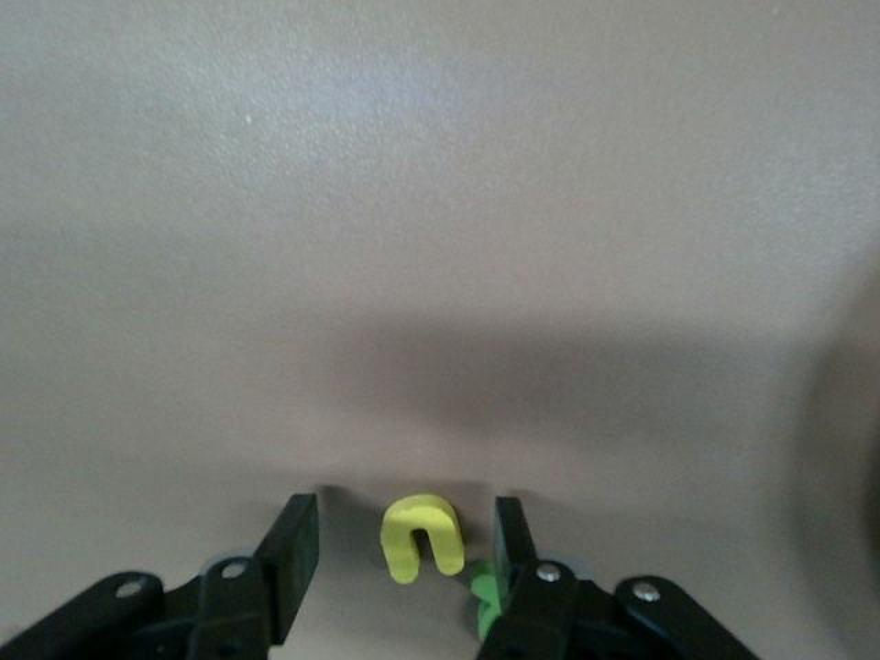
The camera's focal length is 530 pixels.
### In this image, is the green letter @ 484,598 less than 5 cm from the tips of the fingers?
Yep.

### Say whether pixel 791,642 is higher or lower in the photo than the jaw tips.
Lower.

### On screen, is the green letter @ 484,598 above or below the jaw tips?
Below.

